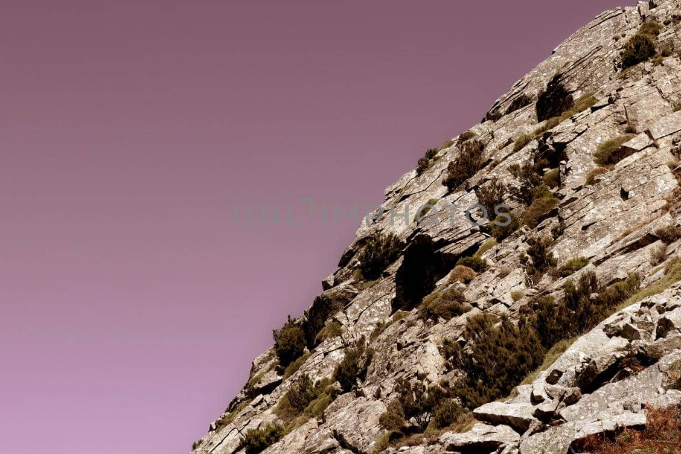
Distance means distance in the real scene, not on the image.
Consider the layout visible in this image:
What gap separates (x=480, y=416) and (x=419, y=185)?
2818 centimetres

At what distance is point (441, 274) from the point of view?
1172 inches

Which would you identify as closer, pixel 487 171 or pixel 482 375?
pixel 482 375

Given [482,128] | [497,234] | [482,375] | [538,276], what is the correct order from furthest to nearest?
[482,128], [497,234], [538,276], [482,375]

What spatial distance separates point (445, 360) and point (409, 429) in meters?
3.55

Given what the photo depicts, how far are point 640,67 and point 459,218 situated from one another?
14.0m

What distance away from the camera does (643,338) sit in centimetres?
1274

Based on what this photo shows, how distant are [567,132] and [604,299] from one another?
1449cm

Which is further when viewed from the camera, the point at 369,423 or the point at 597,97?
the point at 597,97

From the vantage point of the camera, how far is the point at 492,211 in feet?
99.2

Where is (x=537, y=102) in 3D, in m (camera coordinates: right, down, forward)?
(14.21, -8.91, 39.73)

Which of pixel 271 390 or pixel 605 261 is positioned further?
pixel 271 390

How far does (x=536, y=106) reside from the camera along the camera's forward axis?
3968 cm

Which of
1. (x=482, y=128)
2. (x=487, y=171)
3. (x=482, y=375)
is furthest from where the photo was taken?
(x=482, y=128)

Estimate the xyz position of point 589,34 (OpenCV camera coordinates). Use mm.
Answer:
(18747, -14439, 41182)

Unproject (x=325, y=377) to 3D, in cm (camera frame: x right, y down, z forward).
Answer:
(-75, 821, 3131)

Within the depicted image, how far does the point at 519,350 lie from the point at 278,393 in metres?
18.7

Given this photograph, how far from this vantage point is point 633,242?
2084 centimetres

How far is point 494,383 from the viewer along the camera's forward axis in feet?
63.8

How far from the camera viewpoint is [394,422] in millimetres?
21229

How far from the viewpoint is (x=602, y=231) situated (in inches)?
927

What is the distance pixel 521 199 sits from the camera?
98.5ft

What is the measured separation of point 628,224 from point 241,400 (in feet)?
88.5
